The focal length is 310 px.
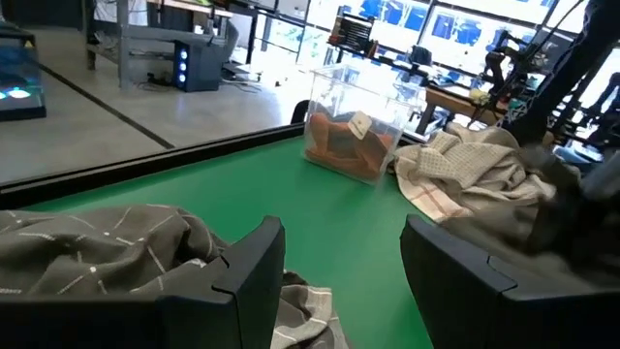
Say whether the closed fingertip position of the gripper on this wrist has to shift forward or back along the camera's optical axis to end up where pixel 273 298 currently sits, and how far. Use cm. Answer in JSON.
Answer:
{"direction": "back", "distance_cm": 2.3}

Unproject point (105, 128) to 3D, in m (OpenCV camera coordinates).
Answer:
(-1.438, -0.340, 2.149)

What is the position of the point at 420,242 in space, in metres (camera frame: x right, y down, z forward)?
(0.030, 0.018, 0.088)

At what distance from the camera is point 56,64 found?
3028 mm

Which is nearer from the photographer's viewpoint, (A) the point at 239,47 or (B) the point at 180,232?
(B) the point at 180,232

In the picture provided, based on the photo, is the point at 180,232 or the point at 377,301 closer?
the point at 180,232

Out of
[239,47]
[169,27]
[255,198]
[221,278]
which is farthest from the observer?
[239,47]

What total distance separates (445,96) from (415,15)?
8.523 feet

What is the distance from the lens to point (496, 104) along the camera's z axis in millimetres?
1724

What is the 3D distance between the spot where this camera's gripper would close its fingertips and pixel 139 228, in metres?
0.146

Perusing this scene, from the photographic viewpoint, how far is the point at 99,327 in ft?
0.119

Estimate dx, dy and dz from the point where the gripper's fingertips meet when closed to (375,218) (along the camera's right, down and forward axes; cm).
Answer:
(7.5, 3.7, 31.8)

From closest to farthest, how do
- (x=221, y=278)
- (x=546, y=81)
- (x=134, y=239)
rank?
1. (x=221, y=278)
2. (x=134, y=239)
3. (x=546, y=81)

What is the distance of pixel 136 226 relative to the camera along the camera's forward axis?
0.197 m

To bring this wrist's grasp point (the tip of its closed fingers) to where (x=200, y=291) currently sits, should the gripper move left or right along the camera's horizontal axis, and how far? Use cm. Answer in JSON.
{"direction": "left", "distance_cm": 3.1}

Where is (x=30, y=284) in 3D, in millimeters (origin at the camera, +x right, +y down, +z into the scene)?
(-148, 56, 163)

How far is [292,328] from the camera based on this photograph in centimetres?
21.7

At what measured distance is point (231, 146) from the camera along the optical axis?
50.8 cm

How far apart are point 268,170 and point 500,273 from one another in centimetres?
43.2

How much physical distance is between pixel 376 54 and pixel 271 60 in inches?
64.09

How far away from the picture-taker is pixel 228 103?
3.245 metres

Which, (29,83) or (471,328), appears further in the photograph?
(29,83)

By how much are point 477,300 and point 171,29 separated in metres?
3.544

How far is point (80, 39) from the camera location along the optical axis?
3554 mm

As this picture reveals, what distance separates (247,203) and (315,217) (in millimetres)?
86

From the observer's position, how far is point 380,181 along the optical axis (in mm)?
531

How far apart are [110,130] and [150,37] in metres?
1.134
